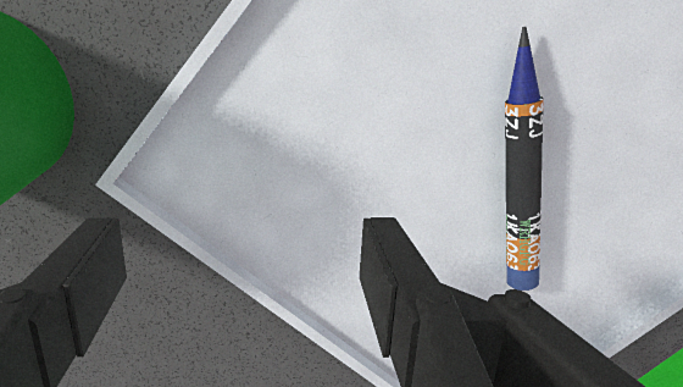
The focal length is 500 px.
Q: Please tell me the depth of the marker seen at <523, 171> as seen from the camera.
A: Around 21.1 cm.
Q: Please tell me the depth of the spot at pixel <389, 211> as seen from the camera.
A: Around 22.6 cm.
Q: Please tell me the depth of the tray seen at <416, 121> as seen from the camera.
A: Around 21.2 cm.
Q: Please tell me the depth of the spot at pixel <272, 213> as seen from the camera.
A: Around 22.1 cm.
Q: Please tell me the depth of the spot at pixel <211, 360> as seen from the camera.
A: Around 25.2 cm.
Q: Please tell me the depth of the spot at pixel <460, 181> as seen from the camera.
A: Around 22.4 cm.
